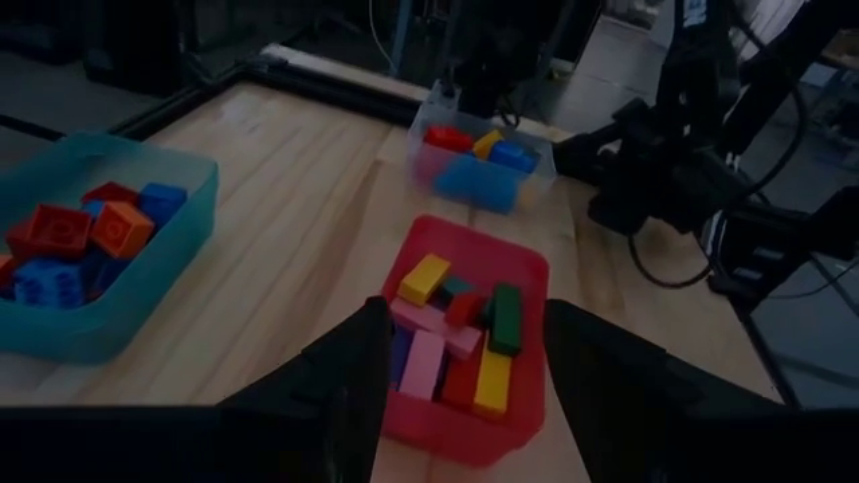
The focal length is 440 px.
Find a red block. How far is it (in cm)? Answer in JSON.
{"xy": [443, 136], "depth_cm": 55.5}
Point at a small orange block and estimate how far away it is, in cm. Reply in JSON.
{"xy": [124, 227], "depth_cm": 32.8}
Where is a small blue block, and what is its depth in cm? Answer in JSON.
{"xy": [94, 205], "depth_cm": 35.0}
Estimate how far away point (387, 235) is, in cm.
46.9
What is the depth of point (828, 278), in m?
2.43
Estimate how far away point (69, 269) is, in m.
0.30
